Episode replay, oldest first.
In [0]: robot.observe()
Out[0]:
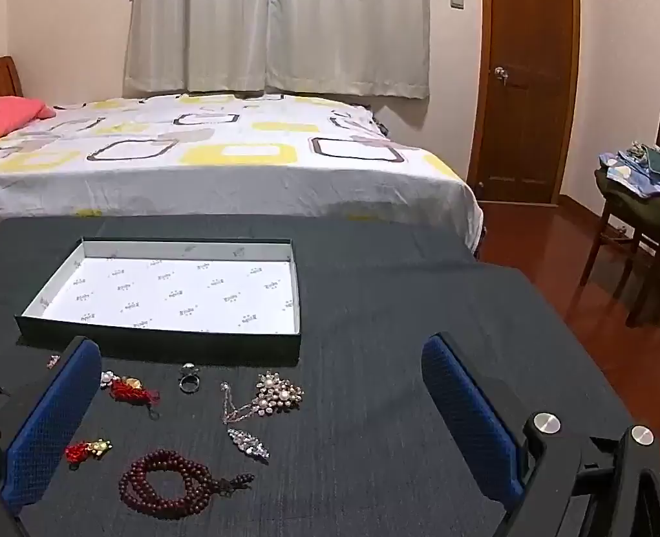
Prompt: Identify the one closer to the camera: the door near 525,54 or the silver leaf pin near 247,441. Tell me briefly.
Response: Closer: the silver leaf pin

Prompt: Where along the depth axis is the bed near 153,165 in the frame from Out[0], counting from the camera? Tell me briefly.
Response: Depth: 0.75 m.

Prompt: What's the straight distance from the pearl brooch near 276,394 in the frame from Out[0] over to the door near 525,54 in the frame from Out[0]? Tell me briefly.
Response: It's about 2.53 m.

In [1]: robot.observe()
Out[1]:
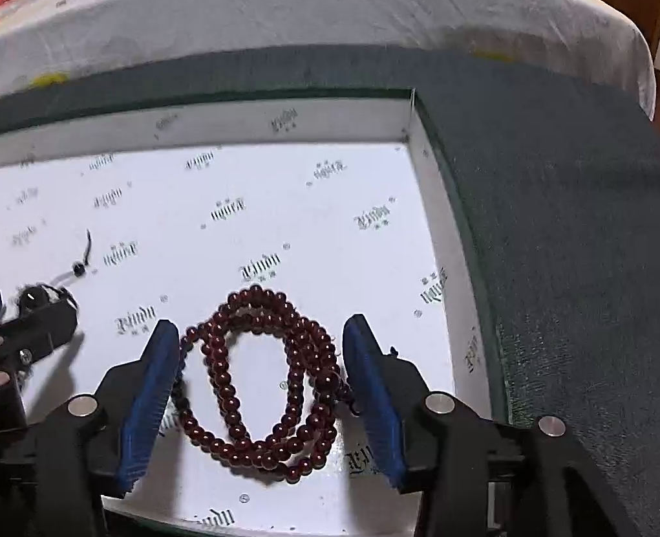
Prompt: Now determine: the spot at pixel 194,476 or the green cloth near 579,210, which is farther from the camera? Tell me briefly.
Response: The green cloth near 579,210 sits farther back.

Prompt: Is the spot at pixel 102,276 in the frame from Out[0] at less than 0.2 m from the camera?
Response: No

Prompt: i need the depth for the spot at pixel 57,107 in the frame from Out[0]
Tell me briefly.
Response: Close to 1.72 m.

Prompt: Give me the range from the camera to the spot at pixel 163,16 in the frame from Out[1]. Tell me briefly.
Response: Estimated at 0.36 m.

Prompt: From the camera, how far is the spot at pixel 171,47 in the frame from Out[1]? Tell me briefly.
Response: Roughly 0.38 m.

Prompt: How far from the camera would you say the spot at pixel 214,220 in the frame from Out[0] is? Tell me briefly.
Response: About 0.73 m from the camera.

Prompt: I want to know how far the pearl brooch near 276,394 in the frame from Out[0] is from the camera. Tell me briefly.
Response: Depth: 0.35 m.

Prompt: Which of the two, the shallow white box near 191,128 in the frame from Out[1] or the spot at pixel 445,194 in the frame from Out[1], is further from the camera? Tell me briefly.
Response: The shallow white box near 191,128 in the frame from Out[1] is the farther one.

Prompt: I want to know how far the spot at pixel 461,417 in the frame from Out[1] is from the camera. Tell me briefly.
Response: Maybe 0.08 m.

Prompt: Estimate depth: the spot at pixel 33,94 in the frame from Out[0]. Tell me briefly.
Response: Approximately 1.75 m.

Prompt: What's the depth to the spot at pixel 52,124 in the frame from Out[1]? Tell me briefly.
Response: Somewhere near 0.21 m.

